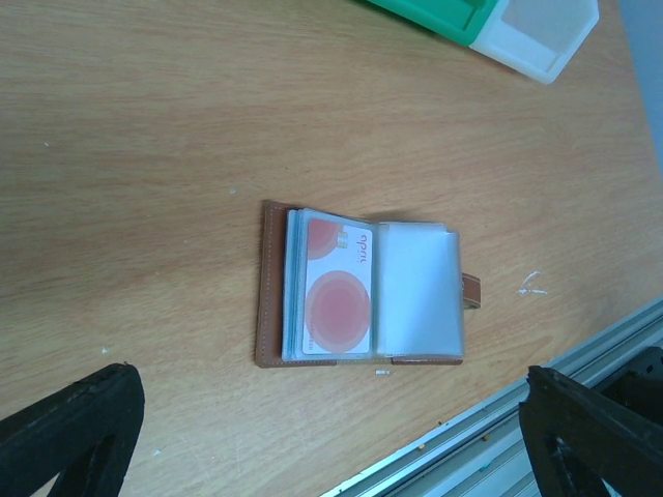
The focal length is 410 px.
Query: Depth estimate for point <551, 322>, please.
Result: 0.404 m
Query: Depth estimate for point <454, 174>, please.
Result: 0.361 m
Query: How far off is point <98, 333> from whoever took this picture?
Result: 0.208 m
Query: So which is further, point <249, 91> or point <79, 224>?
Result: point <249, 91>
